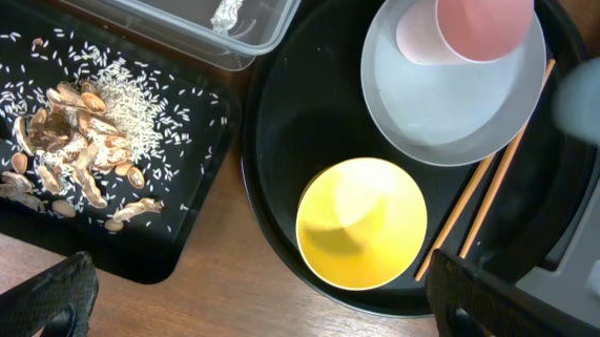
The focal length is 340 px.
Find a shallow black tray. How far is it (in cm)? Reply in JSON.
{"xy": [136, 253], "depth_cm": 32.4}
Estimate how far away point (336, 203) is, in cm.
34.0
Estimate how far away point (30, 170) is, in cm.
30.5
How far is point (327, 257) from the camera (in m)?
0.329
